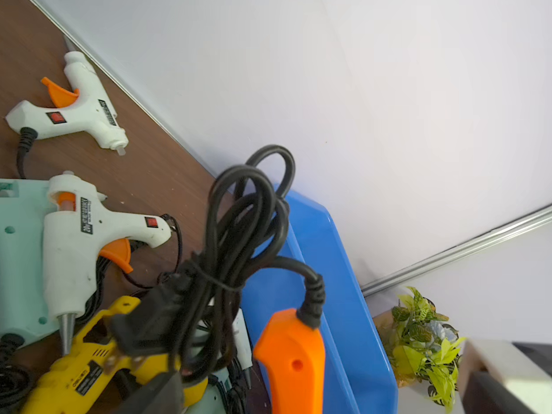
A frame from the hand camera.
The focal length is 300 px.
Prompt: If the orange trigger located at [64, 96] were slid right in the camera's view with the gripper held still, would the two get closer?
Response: yes

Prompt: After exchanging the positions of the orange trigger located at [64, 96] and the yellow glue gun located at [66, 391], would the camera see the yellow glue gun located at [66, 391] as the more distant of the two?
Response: yes

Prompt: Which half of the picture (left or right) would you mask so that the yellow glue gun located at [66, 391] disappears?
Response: left

